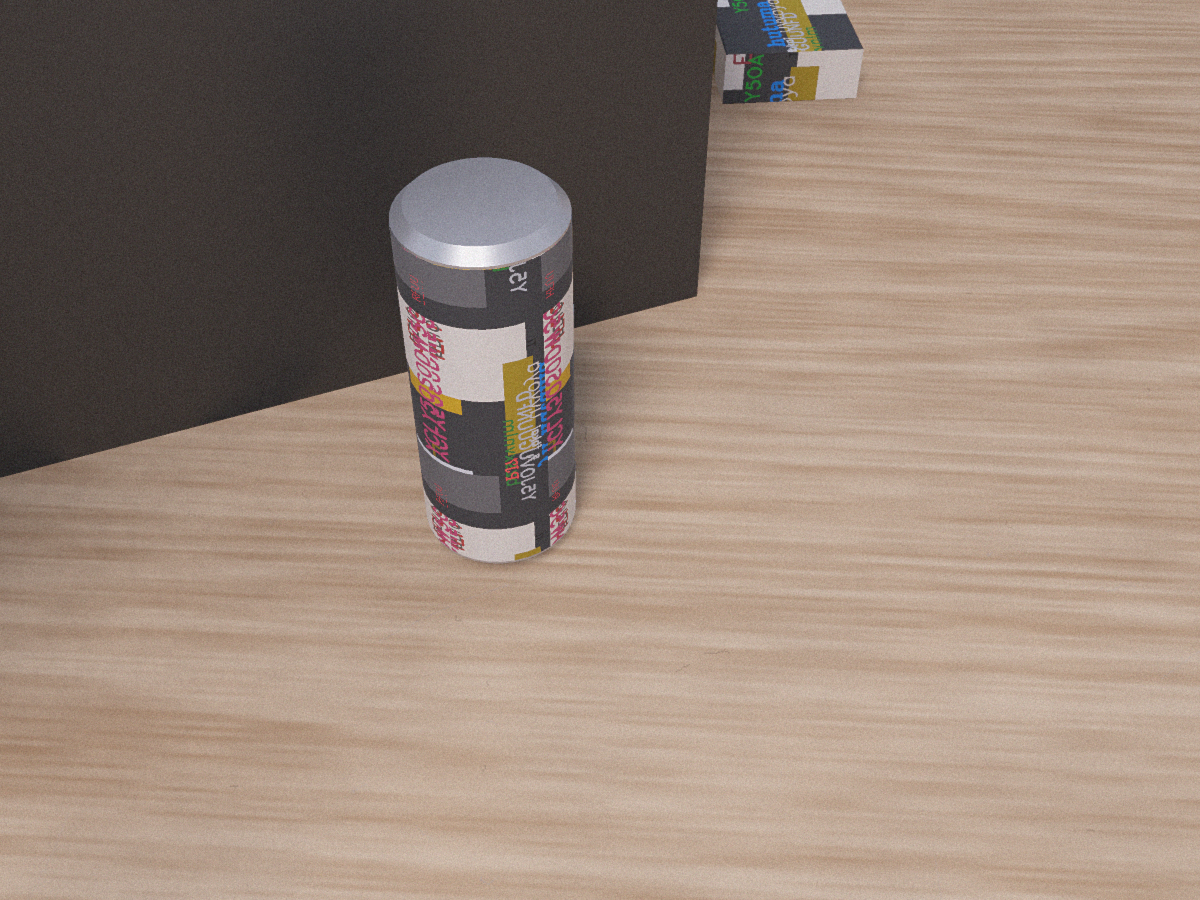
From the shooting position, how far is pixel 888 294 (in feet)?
1.867

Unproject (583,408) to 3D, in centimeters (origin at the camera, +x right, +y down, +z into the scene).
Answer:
(-0.6, -1.6, 51.8)

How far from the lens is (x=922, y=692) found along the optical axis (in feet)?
1.391

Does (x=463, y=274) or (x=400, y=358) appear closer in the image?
(x=463, y=274)

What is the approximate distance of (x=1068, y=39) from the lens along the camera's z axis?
2.395 ft

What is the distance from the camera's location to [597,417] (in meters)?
0.514

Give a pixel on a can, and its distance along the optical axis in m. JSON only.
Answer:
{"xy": [490, 353], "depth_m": 0.390}

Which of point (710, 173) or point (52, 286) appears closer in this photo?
point (52, 286)

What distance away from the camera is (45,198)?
425 mm

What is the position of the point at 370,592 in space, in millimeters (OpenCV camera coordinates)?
(-78, 48, 452)

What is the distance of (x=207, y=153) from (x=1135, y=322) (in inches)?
14.77

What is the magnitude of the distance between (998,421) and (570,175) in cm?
18.9

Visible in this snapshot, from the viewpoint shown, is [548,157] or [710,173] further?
[710,173]

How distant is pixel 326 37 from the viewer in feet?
1.398

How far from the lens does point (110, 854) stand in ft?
1.257

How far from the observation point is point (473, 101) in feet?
1.517

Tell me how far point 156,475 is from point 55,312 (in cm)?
7.1

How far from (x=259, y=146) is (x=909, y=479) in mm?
258
